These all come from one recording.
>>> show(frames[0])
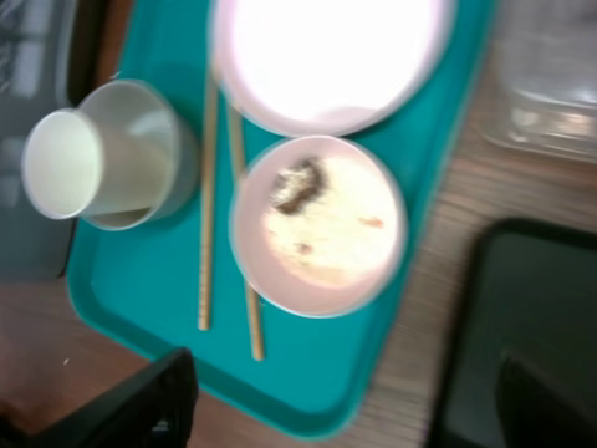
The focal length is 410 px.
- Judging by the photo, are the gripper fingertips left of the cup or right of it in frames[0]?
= right
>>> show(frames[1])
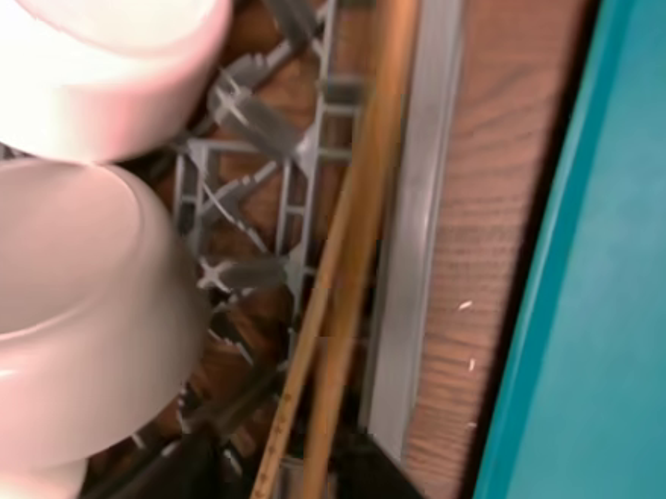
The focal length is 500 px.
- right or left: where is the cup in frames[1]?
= left
